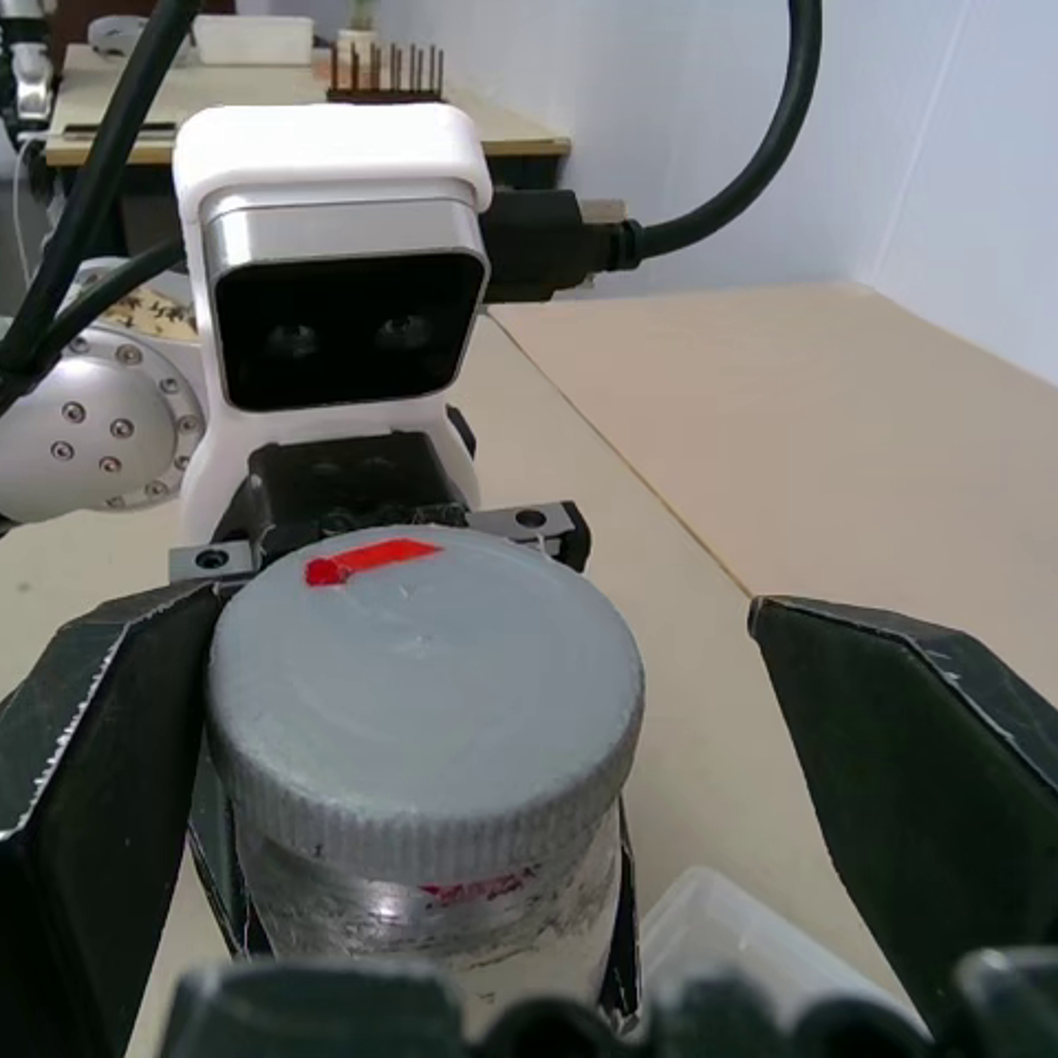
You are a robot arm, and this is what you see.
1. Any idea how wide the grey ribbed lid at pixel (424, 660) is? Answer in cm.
4.3
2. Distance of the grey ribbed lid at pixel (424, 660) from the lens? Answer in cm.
9.2
